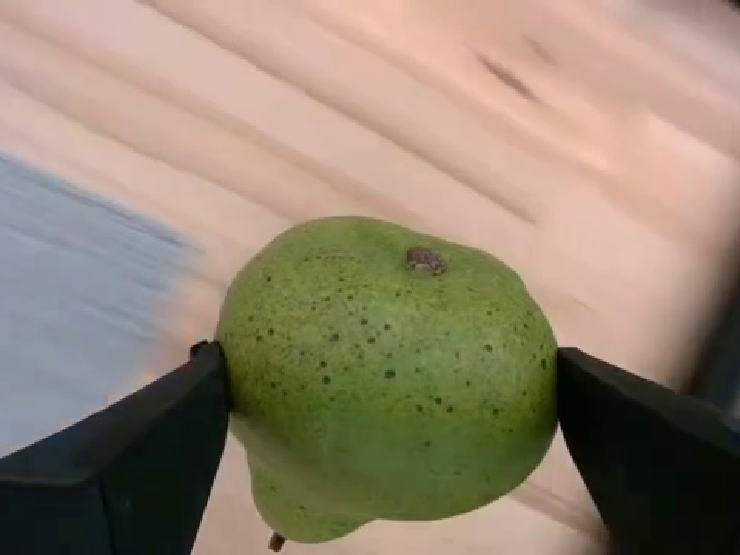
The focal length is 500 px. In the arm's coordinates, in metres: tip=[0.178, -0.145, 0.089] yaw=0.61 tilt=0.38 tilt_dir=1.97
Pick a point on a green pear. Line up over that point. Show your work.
Green pear: pixel (386, 370)
Going straight down, the gripper lands at: (399, 366)
Error right in the image ≈ -0.006 m
Error up in the image ≈ 0.003 m
Image right, in the arm's axes = (cos(yaw), sin(yaw)) = (cos(0.61), sin(0.61)) = (0.820, 0.573)
Image up, in the arm's axes = (-sin(yaw), cos(yaw)) = (-0.573, 0.820)
Move = error right * image right + error up * image up = -0.006 * (0.820, 0.573) + 0.003 * (-0.573, 0.820) = (-0.007, -0.001) m
Goal = tip + move = (0.178, -0.145) + (-0.007, -0.001) = (0.171, -0.146) m
Distance to move = sqrt((-0.007)^2 + (-0.001)^2) = 0.007 m
Lined up before moving (within 0.02 m)? 0.007 < 0.02, so yes
